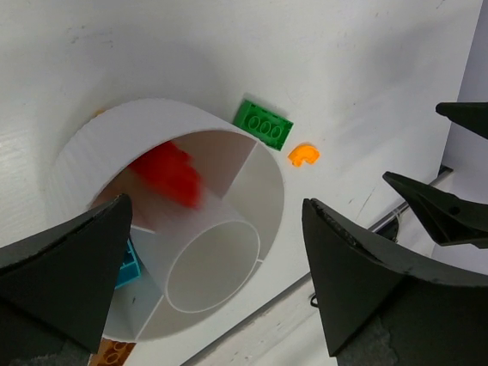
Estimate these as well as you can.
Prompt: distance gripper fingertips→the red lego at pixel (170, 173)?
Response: 5.2 cm

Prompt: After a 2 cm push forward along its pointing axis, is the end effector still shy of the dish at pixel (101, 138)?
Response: yes

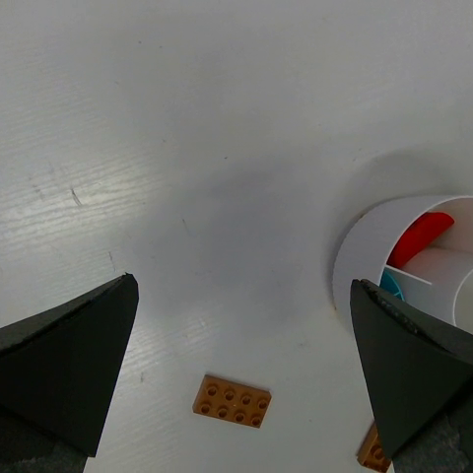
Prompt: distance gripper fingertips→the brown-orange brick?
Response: 22.2 cm

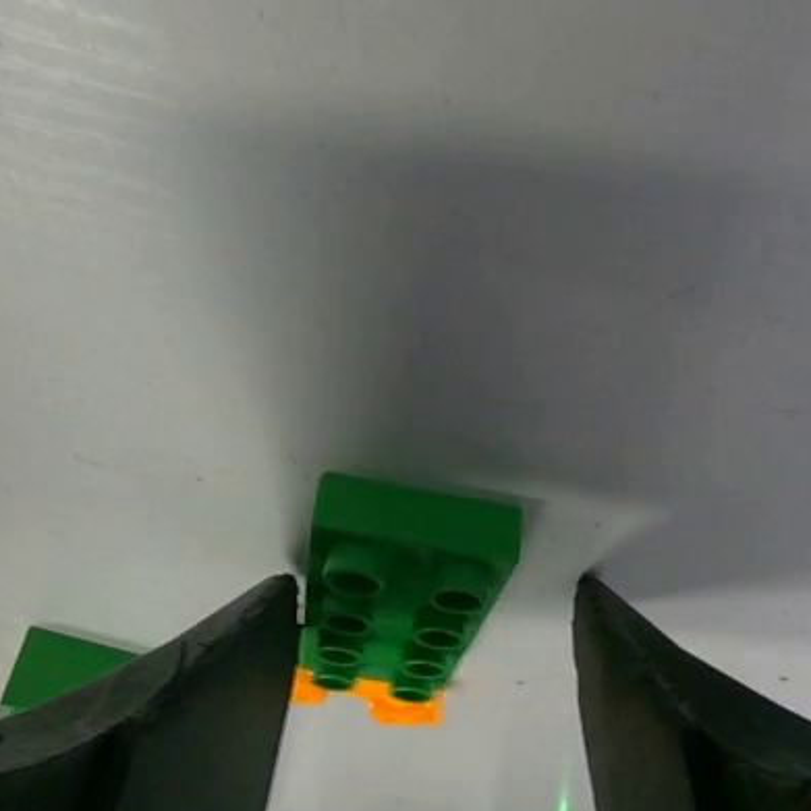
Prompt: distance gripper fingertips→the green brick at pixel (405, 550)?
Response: 2.9 cm

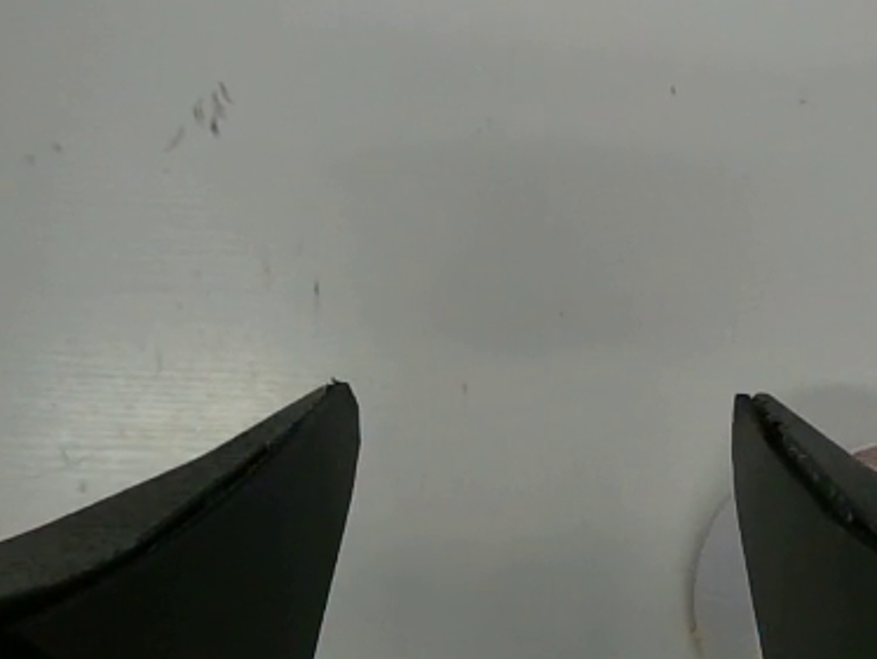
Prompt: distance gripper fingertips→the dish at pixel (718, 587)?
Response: 34.2 cm

